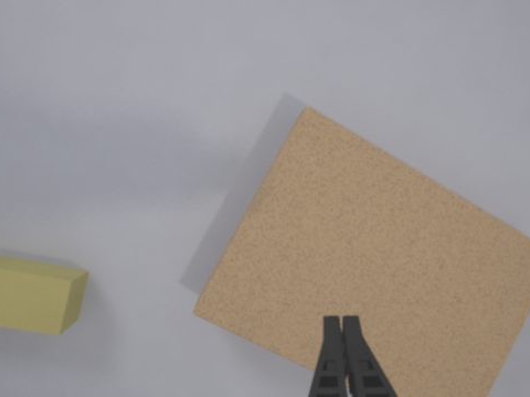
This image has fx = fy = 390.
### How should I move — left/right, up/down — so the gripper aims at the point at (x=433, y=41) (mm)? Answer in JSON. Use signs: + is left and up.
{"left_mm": -79, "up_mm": 105}

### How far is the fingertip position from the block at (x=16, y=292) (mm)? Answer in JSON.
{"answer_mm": 195}

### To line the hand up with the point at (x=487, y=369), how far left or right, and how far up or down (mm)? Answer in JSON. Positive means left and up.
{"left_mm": -107, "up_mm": -103}

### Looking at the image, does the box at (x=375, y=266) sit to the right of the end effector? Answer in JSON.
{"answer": true}

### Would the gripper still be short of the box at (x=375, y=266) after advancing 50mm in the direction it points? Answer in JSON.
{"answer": true}

